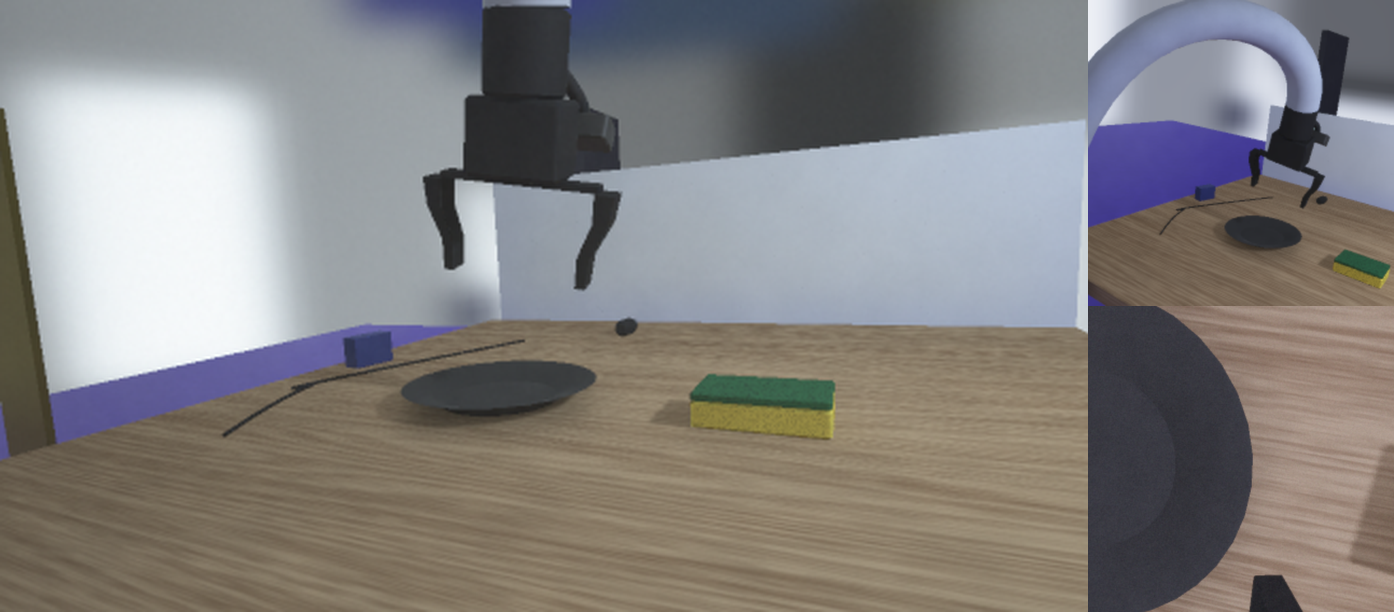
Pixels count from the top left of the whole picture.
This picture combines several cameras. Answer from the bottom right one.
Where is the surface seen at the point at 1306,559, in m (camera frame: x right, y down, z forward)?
(0.033, 0.054, 0.247)

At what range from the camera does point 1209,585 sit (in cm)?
24.9

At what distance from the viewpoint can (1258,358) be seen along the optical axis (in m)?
0.220

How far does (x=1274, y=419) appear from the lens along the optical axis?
0.228 meters

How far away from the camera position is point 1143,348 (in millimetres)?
205

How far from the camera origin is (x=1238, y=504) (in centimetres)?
22.0

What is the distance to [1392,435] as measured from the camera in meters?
0.233

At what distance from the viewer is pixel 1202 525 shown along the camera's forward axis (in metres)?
0.226

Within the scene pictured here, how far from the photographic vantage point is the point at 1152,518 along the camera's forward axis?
233 millimetres

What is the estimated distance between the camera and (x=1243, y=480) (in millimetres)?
217
